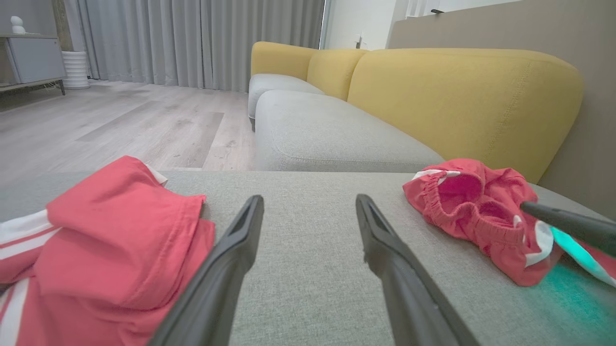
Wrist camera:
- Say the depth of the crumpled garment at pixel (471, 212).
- Measured from the camera, the crumpled garment at pixel (471, 212) is 253 mm away.
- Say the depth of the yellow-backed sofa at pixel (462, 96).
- Measured from the camera, the yellow-backed sofa at pixel (462, 96) is 737 mm away.
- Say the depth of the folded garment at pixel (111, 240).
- Measured from the camera, the folded garment at pixel (111, 240) is 145 mm away.
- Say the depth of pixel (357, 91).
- Measured from the camera, pixel (357, 91) is 1473 mm away.
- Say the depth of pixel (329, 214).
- Measured from the camera, pixel (329, 214) is 290 mm away.
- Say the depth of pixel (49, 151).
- Measured from the camera, pixel (49, 151) is 1098 mm away.
